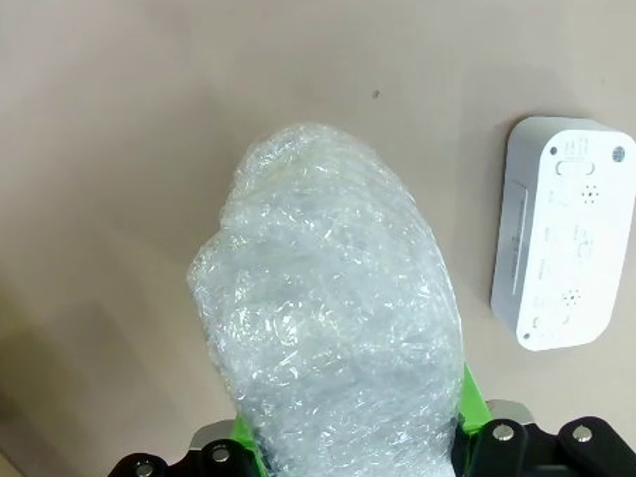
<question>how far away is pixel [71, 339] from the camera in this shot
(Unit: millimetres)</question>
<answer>Roughly 322 millimetres</answer>
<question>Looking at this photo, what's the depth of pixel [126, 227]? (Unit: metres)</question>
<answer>Roughly 0.296 metres</answer>
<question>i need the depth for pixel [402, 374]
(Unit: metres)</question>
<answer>Roughly 0.110 metres</answer>
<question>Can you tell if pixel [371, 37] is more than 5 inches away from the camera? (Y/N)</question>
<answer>Y</answer>
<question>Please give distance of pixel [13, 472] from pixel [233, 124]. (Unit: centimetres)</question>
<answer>Roughly 35.8 centimetres</answer>
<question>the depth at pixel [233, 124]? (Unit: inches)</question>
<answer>Roughly 10.9 inches</answer>
